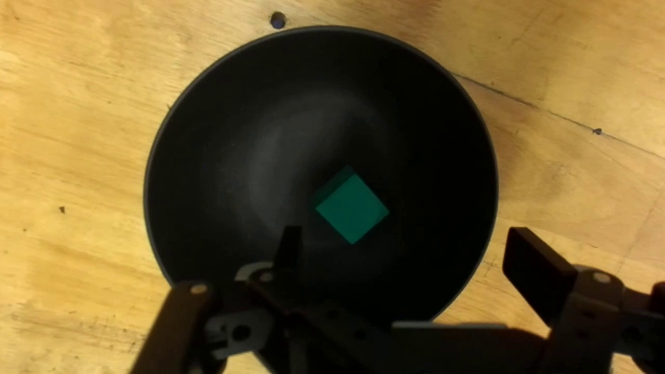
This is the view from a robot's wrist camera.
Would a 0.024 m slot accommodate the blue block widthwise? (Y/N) N.
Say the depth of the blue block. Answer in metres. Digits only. 0.222
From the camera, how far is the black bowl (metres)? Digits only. 0.205
